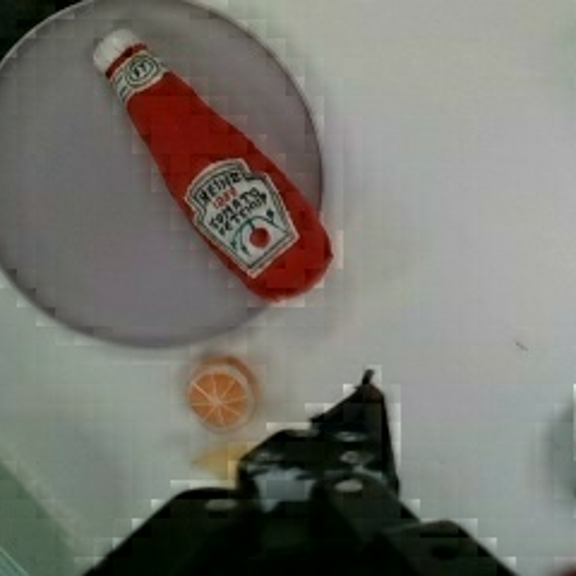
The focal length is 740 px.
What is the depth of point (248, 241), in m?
0.471
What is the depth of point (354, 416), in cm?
14.3
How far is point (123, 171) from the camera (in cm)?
52.0
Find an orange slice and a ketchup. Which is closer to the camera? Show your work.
Orange slice: pixel (222, 390), depth ≈ 52.5 cm
Ketchup: pixel (253, 219), depth ≈ 47.1 cm
Depths: 47.1 < 52.5
Closer: ketchup
